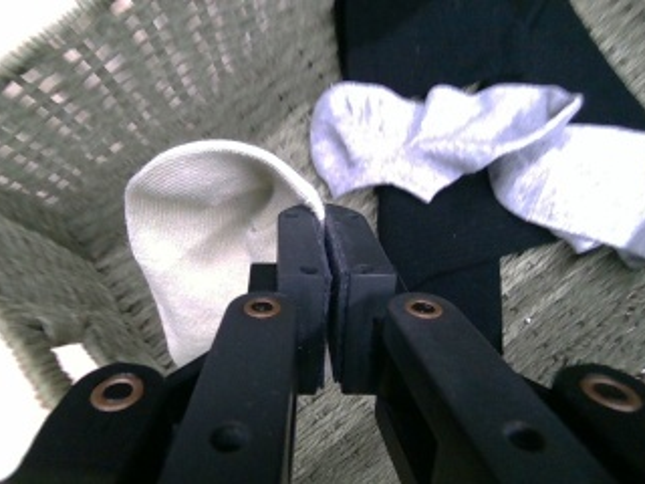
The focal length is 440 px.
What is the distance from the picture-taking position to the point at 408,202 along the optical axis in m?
0.25

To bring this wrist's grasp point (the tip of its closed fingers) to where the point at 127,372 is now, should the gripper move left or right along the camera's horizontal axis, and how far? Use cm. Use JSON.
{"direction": "left", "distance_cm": 2.9}

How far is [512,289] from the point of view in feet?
0.87

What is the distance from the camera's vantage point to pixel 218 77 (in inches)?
10.03

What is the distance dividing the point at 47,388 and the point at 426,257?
0.625ft

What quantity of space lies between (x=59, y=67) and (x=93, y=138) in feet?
0.18

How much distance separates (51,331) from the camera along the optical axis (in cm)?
16.1

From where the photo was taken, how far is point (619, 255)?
26.0 cm

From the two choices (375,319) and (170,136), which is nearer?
(375,319)

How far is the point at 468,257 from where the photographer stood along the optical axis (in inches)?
9.87

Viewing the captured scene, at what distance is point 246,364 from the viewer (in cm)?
6.2

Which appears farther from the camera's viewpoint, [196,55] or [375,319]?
[196,55]

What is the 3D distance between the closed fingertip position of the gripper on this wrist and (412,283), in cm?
14.5

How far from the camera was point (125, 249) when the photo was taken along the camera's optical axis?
0.26 m

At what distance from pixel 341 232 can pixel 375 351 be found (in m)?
0.03

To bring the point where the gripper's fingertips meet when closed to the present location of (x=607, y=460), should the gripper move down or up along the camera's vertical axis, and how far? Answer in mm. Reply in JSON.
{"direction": "down", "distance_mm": 19}

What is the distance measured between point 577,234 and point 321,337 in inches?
8.20

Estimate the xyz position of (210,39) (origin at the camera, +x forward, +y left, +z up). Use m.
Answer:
(0.223, 0.058, 0.105)

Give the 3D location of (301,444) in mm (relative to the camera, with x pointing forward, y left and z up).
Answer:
(247, 12, -115)

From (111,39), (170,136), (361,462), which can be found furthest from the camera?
(170,136)

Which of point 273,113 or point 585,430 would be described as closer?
point 585,430

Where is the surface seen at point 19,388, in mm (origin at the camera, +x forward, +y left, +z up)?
(248, 183, -88)

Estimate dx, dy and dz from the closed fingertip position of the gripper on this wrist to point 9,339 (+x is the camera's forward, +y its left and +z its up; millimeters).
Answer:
(26, 107, -26)

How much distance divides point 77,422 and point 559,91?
285 mm

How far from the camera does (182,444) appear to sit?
0.159 feet

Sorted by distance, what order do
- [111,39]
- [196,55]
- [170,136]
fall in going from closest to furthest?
1. [111,39]
2. [196,55]
3. [170,136]
